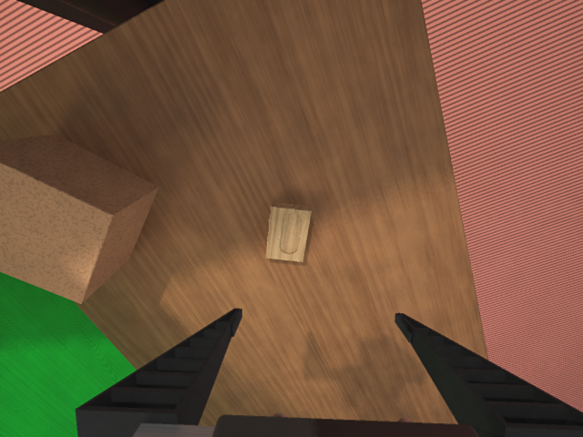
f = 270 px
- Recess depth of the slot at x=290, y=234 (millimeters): 4 mm
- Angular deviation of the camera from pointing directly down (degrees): 23 deg
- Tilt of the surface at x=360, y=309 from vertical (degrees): 90 deg
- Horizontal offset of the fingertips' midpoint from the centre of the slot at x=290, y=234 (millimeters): 34 mm
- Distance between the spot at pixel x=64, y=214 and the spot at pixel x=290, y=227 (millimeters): 224 mm
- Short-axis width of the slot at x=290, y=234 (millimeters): 25 mm
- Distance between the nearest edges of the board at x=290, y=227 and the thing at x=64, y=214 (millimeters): 138 mm
